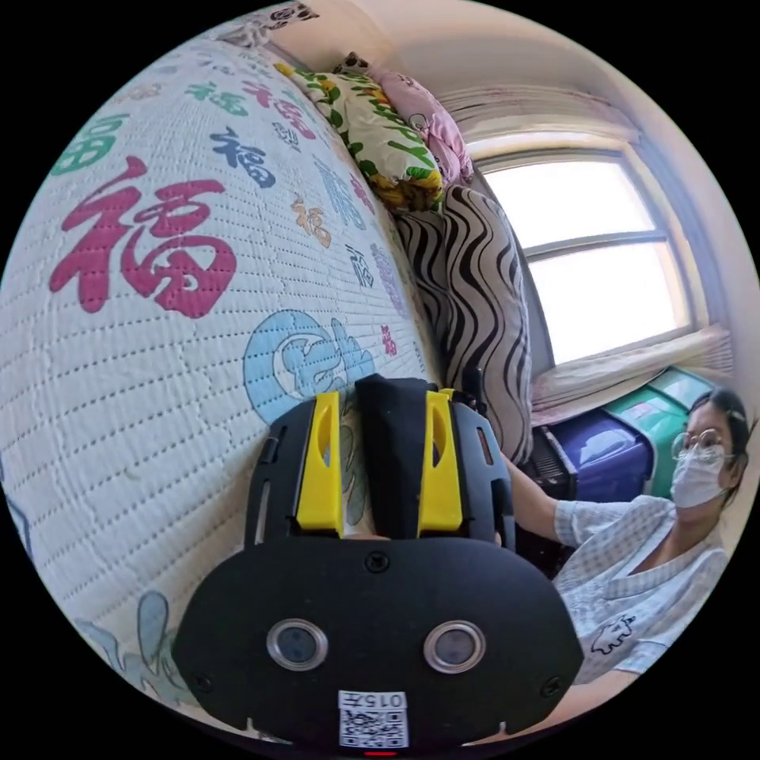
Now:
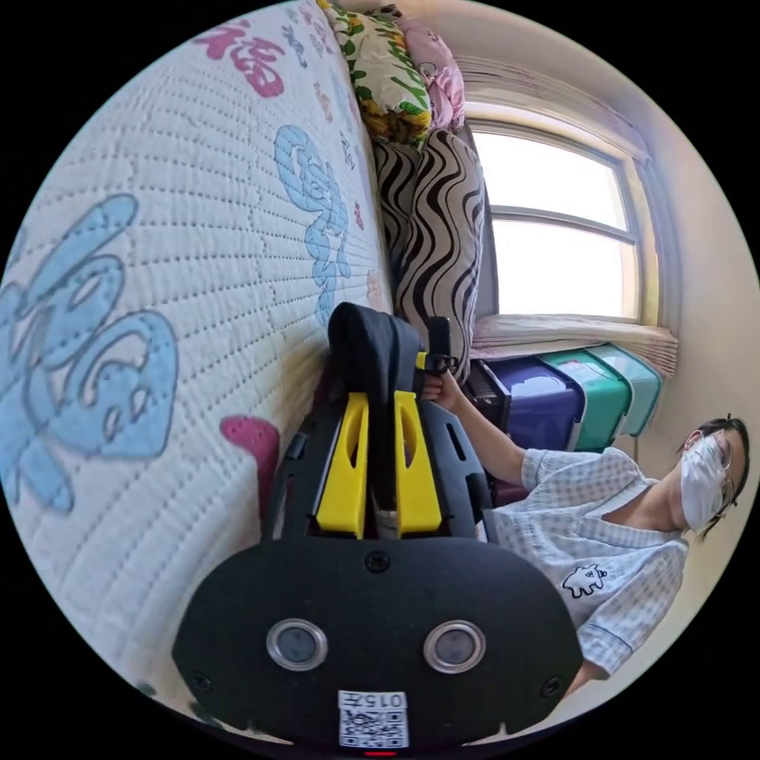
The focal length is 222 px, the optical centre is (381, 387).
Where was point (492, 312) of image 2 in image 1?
[549, 366]
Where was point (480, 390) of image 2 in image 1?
[544, 468]
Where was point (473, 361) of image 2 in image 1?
[535, 430]
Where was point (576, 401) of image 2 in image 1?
[646, 456]
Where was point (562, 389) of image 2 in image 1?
[630, 444]
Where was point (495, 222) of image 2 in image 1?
[533, 265]
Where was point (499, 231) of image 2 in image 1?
[538, 273]
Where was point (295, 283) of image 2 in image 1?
hidden
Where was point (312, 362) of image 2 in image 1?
hidden
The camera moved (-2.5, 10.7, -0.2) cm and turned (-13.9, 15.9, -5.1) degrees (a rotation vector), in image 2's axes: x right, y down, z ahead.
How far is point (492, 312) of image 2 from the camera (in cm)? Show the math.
In image 1: (549, 366)
Lens distortion: too large to triangulate
Depth by eye: about 98.2 cm
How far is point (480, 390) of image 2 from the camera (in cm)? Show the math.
In image 1: (544, 468)
Lens distortion: too large to triangulate
Depth by eye: about 64.9 cm
